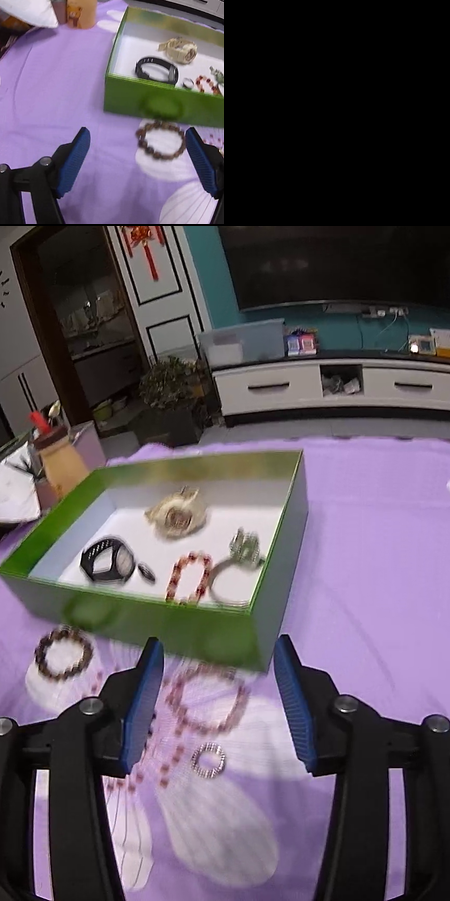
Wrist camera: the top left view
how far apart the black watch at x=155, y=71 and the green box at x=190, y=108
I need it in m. approx. 0.116 m
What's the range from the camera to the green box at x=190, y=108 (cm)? approx. 18.8 cm
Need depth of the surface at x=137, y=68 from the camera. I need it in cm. approx. 25.4 cm
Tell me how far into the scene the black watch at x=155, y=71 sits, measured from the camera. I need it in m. approx. 0.279 m
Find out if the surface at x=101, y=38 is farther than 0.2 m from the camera yes
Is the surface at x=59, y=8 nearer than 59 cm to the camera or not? yes
